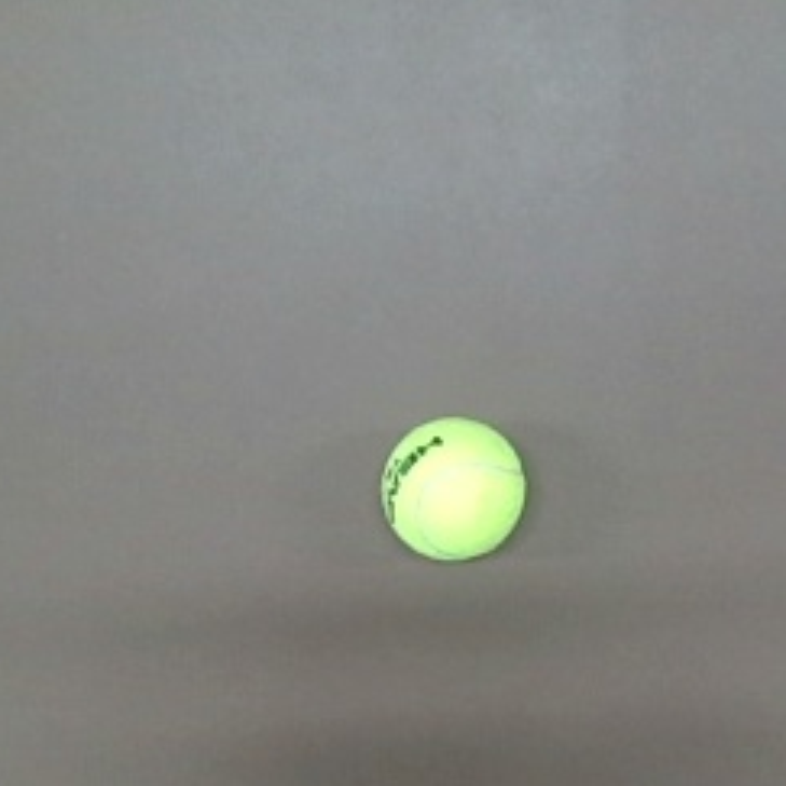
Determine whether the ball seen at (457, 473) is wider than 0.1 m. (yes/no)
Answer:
No
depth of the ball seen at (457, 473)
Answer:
~554 mm
